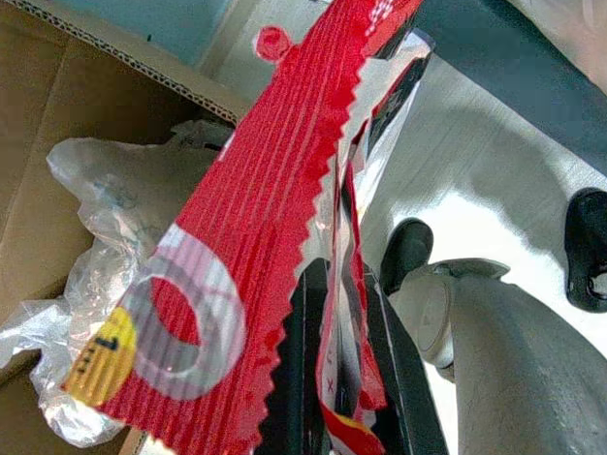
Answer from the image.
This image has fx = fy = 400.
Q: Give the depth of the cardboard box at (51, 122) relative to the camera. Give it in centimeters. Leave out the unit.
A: 31.0
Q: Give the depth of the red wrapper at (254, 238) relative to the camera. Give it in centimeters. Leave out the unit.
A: 7.9
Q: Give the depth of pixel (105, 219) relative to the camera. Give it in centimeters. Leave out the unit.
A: 34.1
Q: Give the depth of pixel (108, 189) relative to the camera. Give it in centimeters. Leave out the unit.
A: 34.6
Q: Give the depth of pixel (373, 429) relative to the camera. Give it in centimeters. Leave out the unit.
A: 6.5
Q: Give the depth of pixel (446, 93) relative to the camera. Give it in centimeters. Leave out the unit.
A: 59.6
